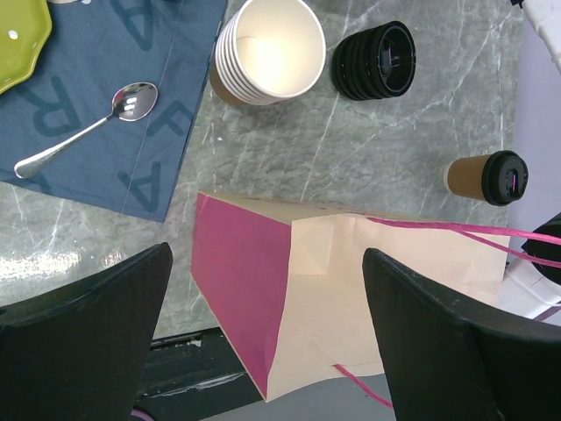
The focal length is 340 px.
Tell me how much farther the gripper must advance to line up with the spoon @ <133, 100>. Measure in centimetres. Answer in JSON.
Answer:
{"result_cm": 26}
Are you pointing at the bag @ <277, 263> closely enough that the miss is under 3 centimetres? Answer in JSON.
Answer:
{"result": false}
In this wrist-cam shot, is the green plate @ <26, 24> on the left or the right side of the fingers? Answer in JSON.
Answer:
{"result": "left"}
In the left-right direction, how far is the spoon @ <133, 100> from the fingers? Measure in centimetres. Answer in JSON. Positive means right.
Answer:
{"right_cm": -16}
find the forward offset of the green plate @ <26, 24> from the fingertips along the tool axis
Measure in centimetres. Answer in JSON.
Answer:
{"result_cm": 27}
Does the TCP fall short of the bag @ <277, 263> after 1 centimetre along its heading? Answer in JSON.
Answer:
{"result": true}
